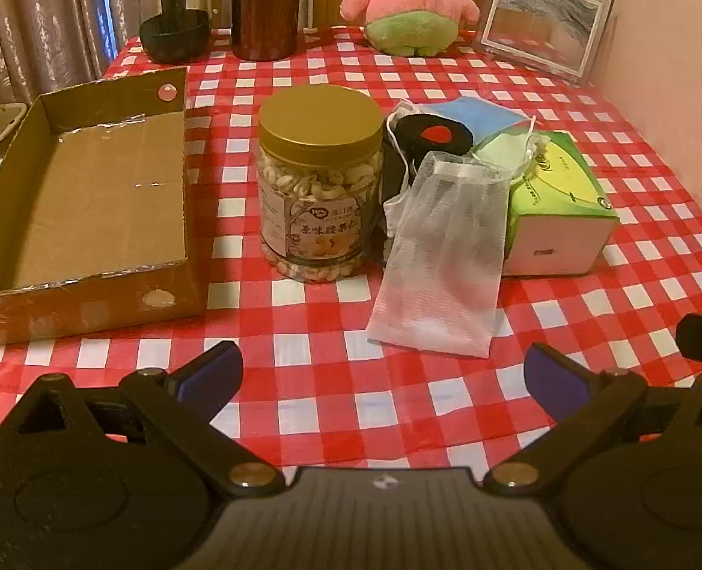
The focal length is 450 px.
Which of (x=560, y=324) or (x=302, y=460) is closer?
(x=302, y=460)

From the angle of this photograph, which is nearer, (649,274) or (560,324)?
(560,324)

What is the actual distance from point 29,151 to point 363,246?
1.359ft

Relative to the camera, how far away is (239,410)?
0.305 metres

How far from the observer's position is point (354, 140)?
11.38 inches

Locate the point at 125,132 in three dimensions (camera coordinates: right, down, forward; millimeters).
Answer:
(-292, -186, 499)

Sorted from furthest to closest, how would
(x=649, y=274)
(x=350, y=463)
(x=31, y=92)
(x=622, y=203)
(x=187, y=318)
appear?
(x=31, y=92), (x=622, y=203), (x=649, y=274), (x=187, y=318), (x=350, y=463)

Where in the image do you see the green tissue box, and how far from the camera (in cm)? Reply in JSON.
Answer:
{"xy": [562, 206], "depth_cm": 32.4}

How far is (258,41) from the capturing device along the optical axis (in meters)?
0.619

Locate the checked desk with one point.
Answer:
(607, 242)

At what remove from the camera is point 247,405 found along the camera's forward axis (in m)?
0.307

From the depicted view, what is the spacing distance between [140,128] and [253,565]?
0.574 meters

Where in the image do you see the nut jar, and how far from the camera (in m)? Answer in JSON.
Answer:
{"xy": [320, 185], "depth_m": 0.309}

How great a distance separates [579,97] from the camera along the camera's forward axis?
623 mm

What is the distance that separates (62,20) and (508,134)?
5.965ft

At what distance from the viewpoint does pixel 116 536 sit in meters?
0.047

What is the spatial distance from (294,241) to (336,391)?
0.389 ft

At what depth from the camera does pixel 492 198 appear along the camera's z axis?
12.90 inches

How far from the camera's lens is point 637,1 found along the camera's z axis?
500 mm

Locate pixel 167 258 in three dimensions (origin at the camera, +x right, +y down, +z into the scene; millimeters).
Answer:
(-164, -21, 379)
